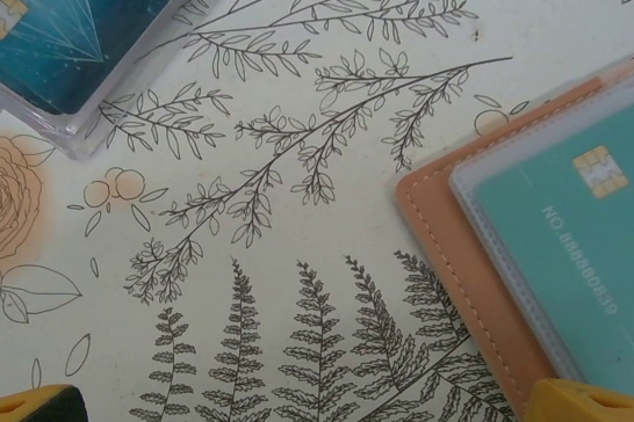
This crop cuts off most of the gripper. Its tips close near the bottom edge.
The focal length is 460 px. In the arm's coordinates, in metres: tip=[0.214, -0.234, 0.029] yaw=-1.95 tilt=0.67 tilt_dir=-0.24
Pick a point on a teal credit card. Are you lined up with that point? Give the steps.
Teal credit card: at (580, 212)
Going straight down, the gripper lands at: (314, 392)
Offset right in the picture ≈ 0.064 m
Offset up in the picture ≈ 0.040 m
Picture right, in the arm's axes = (cos(yaw), sin(yaw)) = (cos(-1.95), sin(-1.95)) = (-0.370, -0.929)
Picture up, in the arm's axes = (-sin(yaw), cos(yaw)) = (0.929, -0.370)
Move = offset right × picture right + offset up × picture up = 0.064 × (-0.370, -0.929) + 0.040 × (0.929, -0.370) = (0.013, -0.074) m
New position = tip + move = (0.214, -0.234) + (0.013, -0.074) = (0.227, -0.308) m
Distance to move = √(0.013² + (-0.074)²) = 0.075 m
Lined up (within 0.02 m)? 0.075 ≥ 0.02, so no
